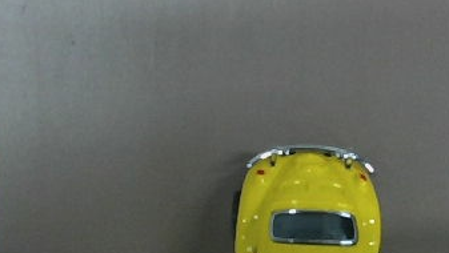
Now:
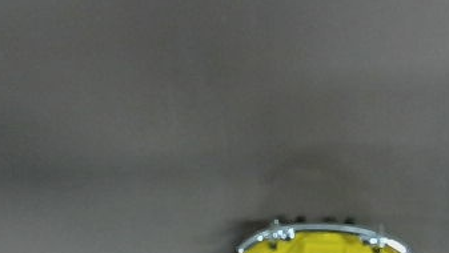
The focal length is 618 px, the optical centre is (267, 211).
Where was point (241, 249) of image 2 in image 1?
moved
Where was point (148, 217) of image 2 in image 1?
out of view
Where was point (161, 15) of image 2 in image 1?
out of view
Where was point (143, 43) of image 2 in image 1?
out of view
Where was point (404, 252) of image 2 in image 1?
moved
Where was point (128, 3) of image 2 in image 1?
out of view
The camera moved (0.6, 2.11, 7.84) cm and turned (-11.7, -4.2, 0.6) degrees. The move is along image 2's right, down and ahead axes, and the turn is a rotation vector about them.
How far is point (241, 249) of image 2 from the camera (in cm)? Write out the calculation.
Same point in image 1: it moved, so can't triangulate
Estimated depth ~ 15.5 cm
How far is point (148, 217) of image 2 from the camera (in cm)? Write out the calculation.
Same point in image 1: out of view, so can't triangulate
Estimated depth ~ 16.1 cm
